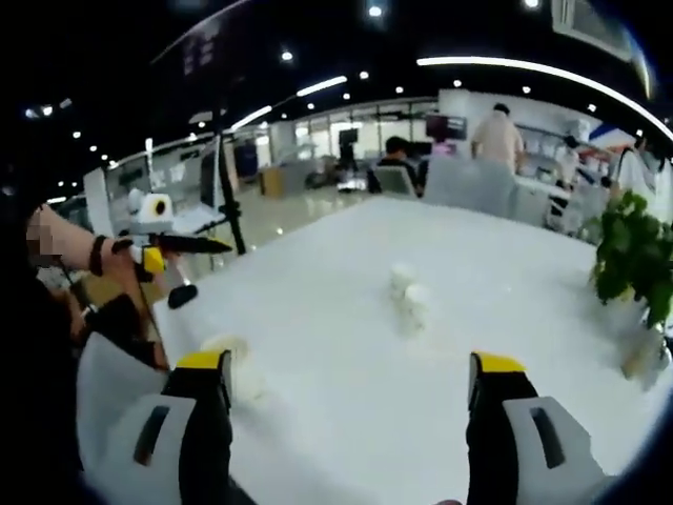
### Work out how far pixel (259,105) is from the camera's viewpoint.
4.31 m.

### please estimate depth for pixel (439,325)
0.37 m.

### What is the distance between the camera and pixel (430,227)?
0.78 m.

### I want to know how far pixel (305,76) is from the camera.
3.32 m.

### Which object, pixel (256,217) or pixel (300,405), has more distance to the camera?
Pixel (256,217).

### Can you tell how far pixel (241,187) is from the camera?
5.03 m.

